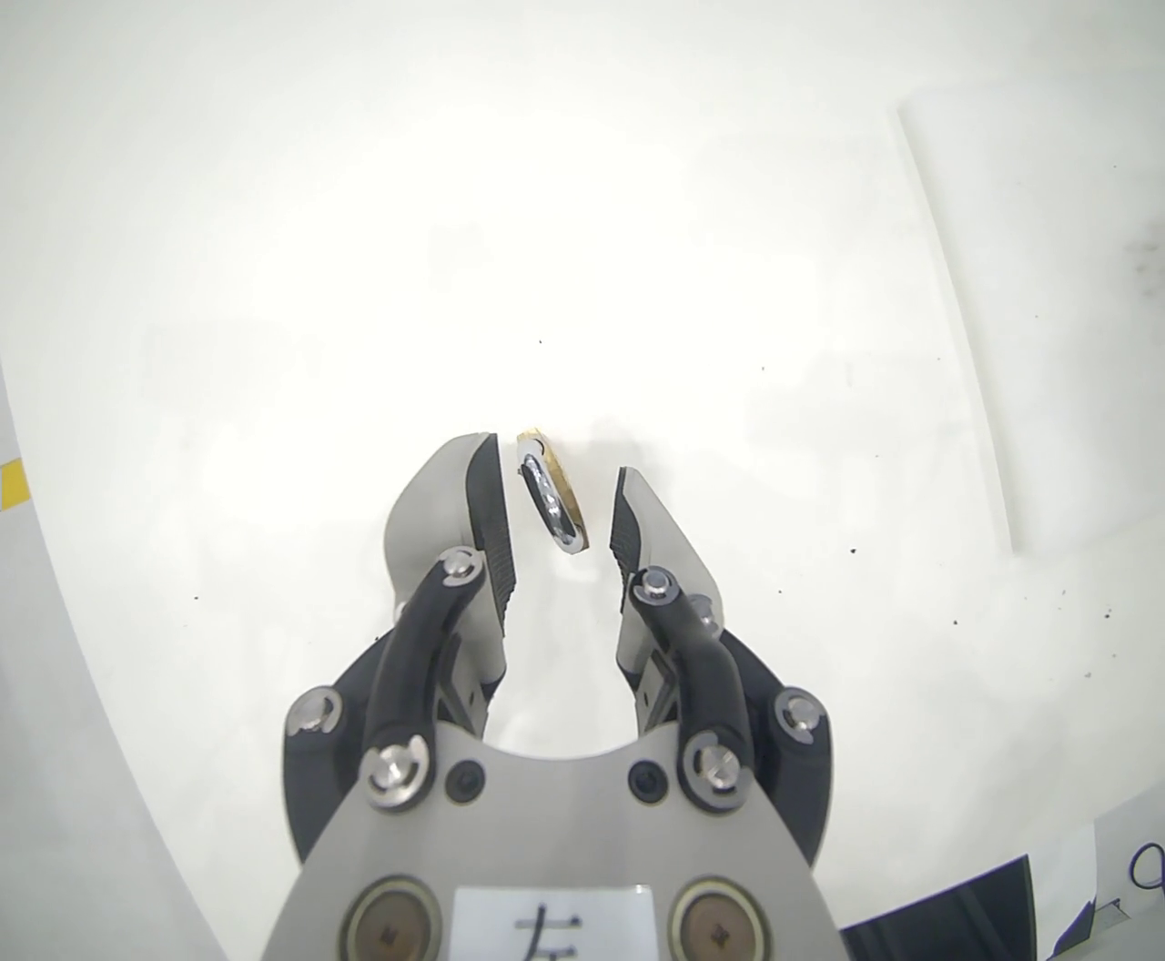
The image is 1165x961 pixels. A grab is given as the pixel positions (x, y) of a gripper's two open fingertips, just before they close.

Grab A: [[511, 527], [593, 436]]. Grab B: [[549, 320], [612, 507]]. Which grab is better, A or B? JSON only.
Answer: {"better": "A", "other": "slips"}

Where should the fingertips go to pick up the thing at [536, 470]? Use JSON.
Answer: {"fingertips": [[514, 506], [596, 470]]}

